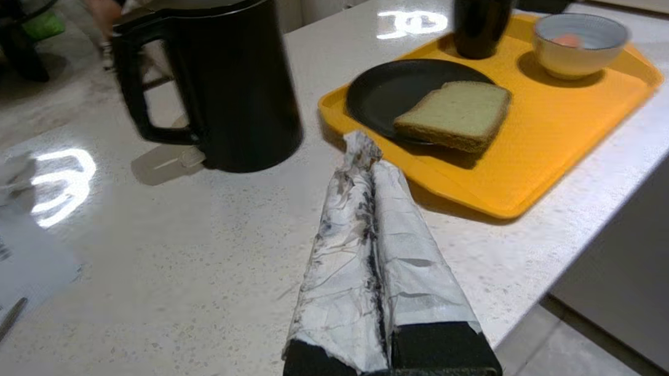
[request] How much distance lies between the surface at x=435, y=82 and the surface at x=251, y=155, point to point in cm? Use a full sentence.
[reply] The real-world distance between the surface at x=435, y=82 and the surface at x=251, y=155 is approximately 28.9 centimetres.
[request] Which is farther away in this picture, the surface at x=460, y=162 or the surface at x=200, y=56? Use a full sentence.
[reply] Of the surface at x=460, y=162 and the surface at x=200, y=56, the one with the larger depth is the surface at x=460, y=162.
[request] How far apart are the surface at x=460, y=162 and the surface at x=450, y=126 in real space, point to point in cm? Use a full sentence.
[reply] The surface at x=460, y=162 and the surface at x=450, y=126 are 4.4 centimetres apart.
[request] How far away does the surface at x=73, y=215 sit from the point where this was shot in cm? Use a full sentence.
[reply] From the lens, the surface at x=73, y=215 is about 46.8 centimetres away.
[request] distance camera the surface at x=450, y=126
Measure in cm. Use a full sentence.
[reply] The surface at x=450, y=126 has a depth from the camera of 46.4 centimetres.
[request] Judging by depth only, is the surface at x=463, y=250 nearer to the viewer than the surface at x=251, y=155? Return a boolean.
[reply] true
